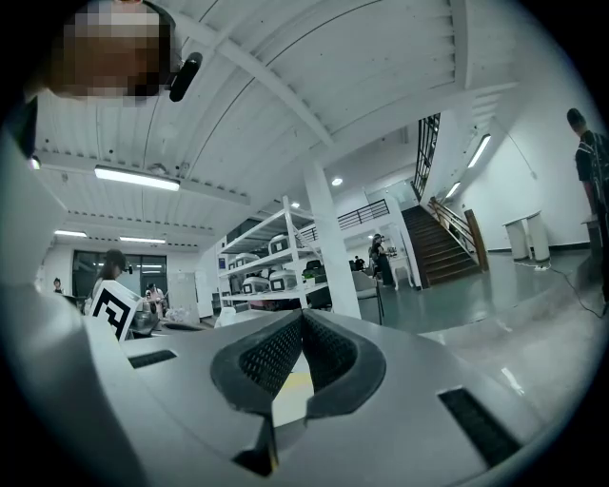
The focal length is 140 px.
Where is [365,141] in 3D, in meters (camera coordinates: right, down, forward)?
(0.788, -1.293, 1.557)

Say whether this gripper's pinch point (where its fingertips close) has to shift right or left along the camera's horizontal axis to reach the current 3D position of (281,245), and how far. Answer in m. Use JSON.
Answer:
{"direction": "left", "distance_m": 0.260}

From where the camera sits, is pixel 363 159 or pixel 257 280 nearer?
pixel 257 280

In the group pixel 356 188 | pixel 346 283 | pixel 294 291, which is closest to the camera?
pixel 294 291

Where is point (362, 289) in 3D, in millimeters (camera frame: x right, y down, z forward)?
(742, 628, 1741)

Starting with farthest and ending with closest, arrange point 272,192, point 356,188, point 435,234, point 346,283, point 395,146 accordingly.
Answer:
point 356,188
point 395,146
point 435,234
point 272,192
point 346,283

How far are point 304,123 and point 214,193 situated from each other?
5.922ft

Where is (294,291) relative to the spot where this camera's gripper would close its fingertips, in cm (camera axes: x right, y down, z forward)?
(-9.5, 44.6, 127.1)

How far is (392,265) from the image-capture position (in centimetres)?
306.8

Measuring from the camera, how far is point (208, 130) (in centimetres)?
122.6

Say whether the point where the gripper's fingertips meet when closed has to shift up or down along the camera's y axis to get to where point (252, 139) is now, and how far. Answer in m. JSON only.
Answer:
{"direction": "up", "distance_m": 1.341}

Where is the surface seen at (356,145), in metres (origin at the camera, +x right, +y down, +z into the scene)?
(0.677, -1.266, 1.626)

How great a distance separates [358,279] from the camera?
1.744 m

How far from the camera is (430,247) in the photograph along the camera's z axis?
9.984 ft

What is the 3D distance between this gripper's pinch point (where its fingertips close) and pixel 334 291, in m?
1.560

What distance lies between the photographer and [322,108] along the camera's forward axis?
1298 millimetres

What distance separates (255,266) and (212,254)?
13.651 ft

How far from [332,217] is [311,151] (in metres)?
1.052

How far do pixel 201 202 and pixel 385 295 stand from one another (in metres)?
4.341

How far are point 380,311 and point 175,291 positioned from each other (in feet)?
18.509

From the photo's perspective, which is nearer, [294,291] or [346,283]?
[294,291]

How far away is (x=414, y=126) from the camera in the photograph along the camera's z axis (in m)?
3.792

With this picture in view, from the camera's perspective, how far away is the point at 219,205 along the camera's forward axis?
9.093 feet

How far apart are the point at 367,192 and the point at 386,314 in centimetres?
671.6

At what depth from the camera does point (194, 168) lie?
1.668 metres

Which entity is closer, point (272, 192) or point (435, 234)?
point (272, 192)

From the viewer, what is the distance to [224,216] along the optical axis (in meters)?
3.238
